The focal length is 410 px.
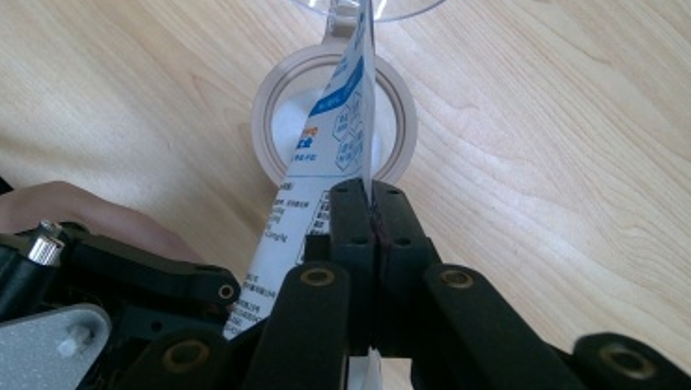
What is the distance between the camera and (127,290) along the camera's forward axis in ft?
0.40

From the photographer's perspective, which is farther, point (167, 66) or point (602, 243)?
point (602, 243)

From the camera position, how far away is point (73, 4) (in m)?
0.27

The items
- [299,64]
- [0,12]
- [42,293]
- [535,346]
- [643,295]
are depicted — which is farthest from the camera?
[643,295]

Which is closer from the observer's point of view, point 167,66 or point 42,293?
point 42,293

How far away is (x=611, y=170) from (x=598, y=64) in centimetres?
7.9

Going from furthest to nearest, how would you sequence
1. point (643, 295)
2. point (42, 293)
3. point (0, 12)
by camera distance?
point (643, 295), point (0, 12), point (42, 293)

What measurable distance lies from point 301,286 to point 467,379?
1.17 inches

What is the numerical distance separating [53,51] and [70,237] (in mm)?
227

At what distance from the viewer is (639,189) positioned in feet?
1.01

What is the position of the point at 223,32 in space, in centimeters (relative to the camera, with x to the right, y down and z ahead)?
(-8.5, -11.2, 27.7)

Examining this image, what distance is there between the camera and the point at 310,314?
63 millimetres

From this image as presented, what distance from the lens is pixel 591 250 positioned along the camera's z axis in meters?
0.30

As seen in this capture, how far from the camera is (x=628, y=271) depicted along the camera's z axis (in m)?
0.31

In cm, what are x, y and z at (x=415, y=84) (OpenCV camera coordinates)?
(4.9, -7.8, 29.1)

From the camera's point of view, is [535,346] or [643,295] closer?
[535,346]

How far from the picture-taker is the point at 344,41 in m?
0.19

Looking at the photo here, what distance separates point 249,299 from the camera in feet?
0.46

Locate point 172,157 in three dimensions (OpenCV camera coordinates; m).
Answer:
(-0.119, -0.026, 0.274)

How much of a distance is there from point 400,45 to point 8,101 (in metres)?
0.27

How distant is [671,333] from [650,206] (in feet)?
0.32

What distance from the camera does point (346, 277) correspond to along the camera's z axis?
73 mm

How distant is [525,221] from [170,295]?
253mm
